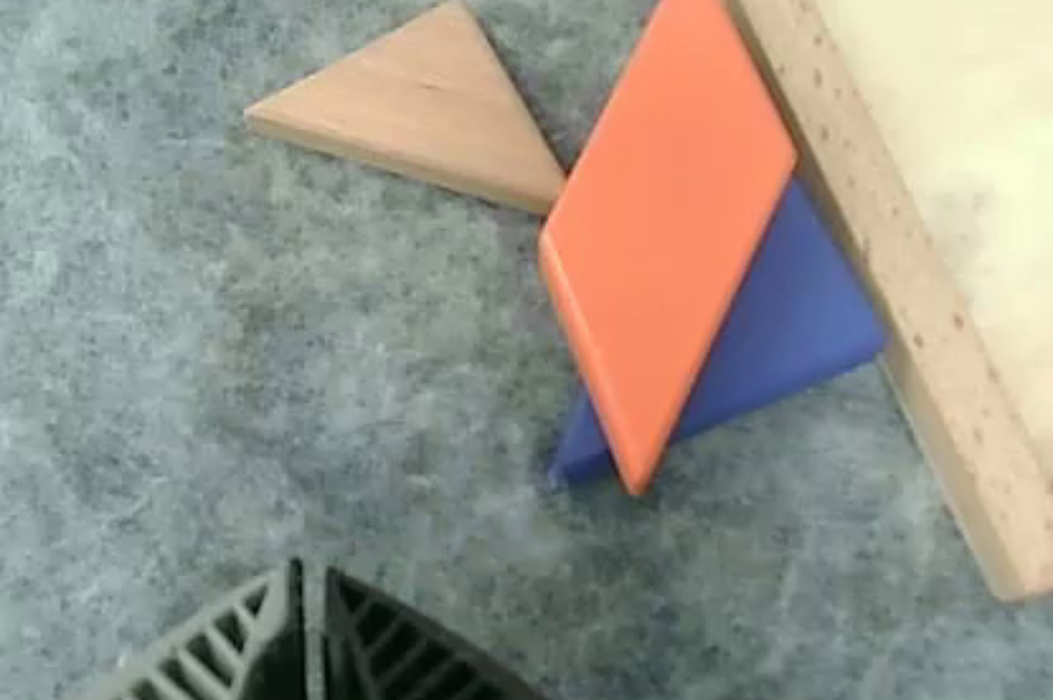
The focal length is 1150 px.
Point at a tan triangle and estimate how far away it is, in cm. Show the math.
Position in the image: (422, 105)
Endpoints: (397, 171), (446, 3)
Size in pixels = √((446 - 397)² + (171 - 3)²) = 175 px
True size ≈ 2.3 cm
Depth = focal length × true size / size in pixels = 1150 × 2.3 / 175 = 15.1 cm
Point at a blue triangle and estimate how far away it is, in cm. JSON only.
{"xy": [800, 325], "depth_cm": 13.5}
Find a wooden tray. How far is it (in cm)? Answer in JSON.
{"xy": [993, 29], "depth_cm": 14.7}
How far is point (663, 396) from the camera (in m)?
0.120
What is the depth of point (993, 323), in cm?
14.3
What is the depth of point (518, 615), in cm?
13.9
